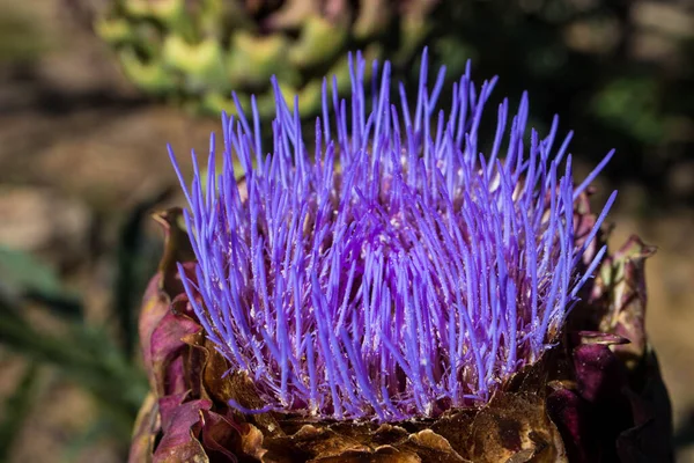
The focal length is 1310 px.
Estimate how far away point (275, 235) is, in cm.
22.8
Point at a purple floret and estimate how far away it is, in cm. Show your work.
Position in the image: (386, 249)
Endpoints: (185, 284), (602, 218)
Size in the image = √((602 − 185)² + (284 − 218)²) = 422 px
Actual size ≈ 7.2 cm
Depth = focal length × actual size / size in the image = 1310 × 7.2 / 422 = 22.4 cm
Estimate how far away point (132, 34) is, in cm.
31.0
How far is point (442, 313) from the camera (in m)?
0.220
